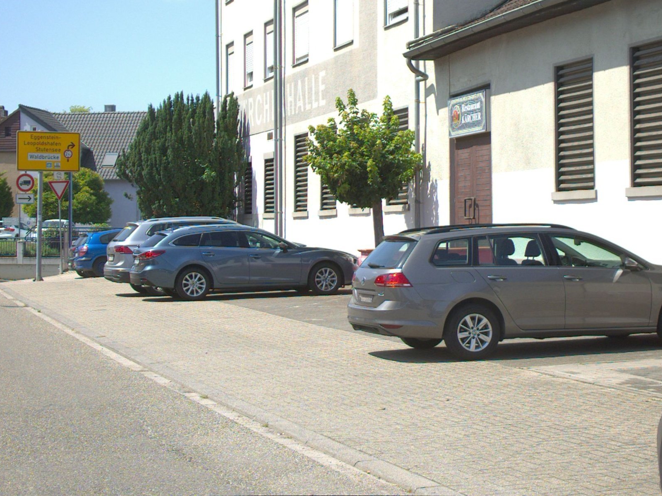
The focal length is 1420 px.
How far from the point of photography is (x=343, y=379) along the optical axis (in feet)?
46.0

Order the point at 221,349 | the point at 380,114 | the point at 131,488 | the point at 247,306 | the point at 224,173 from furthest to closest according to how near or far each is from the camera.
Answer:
the point at 224,173
the point at 380,114
the point at 247,306
the point at 221,349
the point at 131,488

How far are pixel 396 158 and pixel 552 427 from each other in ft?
57.8

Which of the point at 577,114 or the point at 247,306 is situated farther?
the point at 247,306

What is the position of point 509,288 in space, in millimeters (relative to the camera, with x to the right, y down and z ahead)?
(1976, 440, 15655)

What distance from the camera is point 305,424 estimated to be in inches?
432

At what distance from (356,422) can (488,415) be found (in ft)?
3.52

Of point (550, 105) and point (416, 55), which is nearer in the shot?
point (550, 105)

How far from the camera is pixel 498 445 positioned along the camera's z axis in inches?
389

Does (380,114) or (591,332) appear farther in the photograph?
(380,114)

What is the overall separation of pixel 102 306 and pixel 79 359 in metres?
9.98

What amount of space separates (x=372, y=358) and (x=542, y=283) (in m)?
2.08

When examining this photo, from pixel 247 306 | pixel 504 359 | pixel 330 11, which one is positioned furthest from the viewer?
pixel 330 11

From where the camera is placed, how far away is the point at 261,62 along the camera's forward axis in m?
42.5

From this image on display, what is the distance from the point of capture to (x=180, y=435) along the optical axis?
1059cm

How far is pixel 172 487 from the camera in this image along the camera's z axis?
8422 millimetres

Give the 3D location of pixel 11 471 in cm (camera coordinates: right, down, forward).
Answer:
(-198, 138, 878)

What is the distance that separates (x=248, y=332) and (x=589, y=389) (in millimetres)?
7775

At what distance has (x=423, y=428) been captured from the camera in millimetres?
10736

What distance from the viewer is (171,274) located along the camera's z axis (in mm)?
27992

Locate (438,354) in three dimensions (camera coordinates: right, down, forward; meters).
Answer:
(1.23, 1.22, 16.32)

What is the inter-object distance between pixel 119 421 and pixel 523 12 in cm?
1374

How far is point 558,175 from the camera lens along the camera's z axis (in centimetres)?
2329
